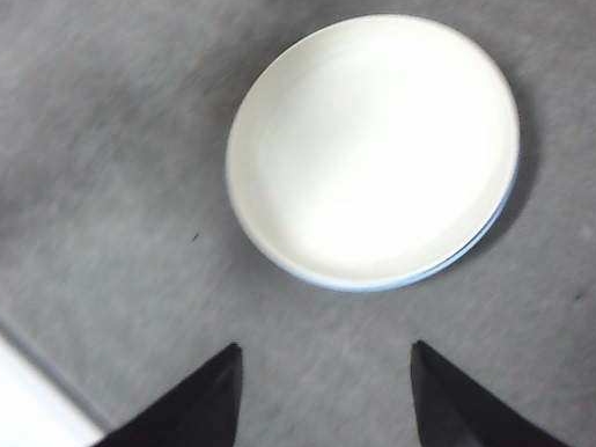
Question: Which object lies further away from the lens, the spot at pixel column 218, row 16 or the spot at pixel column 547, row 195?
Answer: spot at pixel column 218, row 16

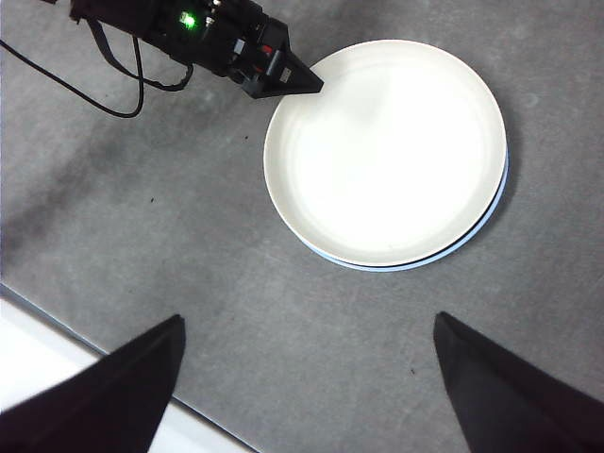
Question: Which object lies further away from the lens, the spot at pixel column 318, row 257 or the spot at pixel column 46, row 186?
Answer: spot at pixel column 46, row 186

